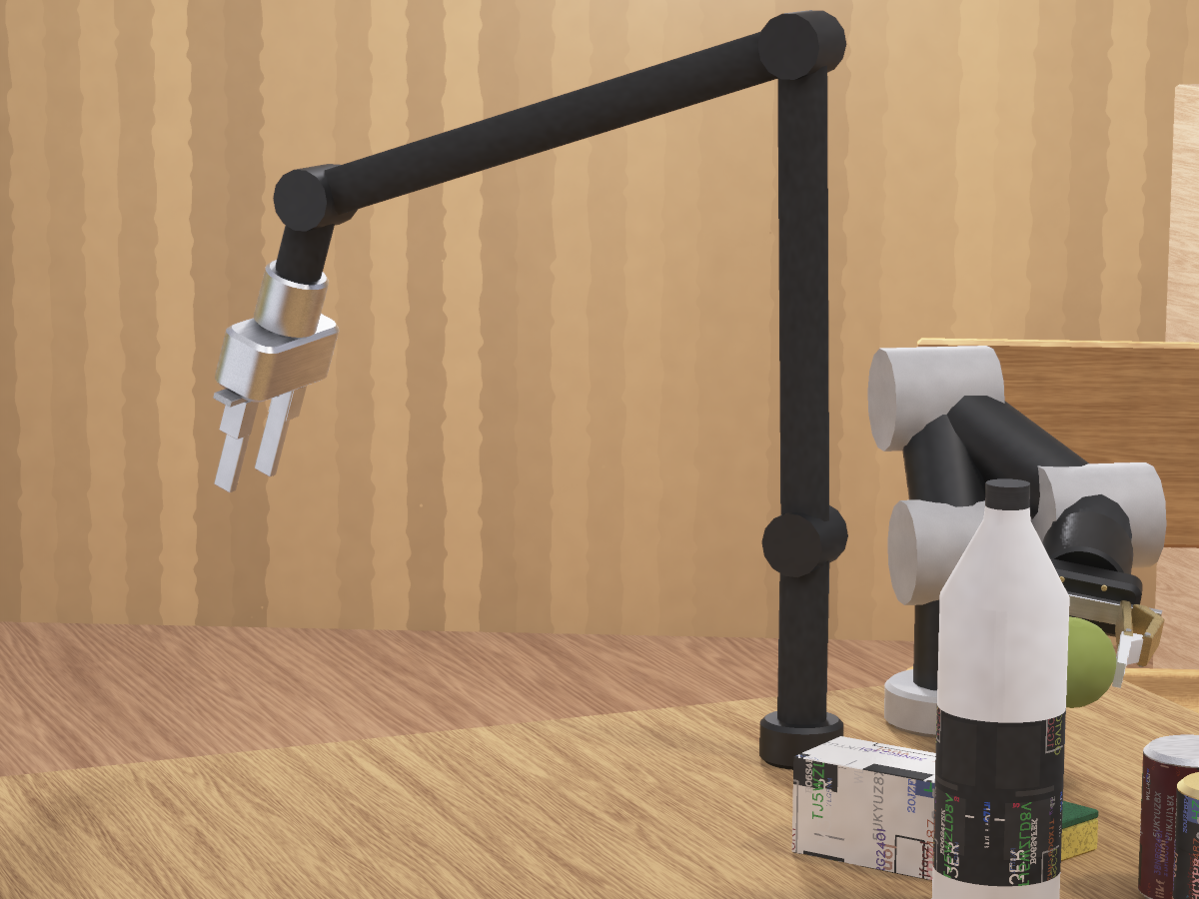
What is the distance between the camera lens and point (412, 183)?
9.086 feet

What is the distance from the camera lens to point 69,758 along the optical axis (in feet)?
17.167

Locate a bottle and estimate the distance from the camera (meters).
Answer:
(1001,711), 2.266 meters

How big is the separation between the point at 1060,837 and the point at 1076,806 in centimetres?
19.7

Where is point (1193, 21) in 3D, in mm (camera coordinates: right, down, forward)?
(1023, -738, 5795)

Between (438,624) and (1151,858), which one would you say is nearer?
(1151,858)

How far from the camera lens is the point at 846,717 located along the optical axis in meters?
2.870

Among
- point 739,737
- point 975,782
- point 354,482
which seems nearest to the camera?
point 975,782

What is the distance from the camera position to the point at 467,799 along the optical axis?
2.622 m

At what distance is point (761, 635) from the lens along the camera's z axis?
6.039 m

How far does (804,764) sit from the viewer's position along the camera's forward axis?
2475 mm

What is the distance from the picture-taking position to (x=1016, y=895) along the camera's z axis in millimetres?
2290

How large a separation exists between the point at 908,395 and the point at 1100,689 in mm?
390

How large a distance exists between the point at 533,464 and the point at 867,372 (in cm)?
61.8

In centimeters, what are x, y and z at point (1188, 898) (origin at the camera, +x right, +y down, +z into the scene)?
(39.2, 29.9, 224.1)

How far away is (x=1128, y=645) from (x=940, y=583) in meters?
0.247

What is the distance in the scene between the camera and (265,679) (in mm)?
5721

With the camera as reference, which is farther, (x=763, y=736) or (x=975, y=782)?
(x=763, y=736)
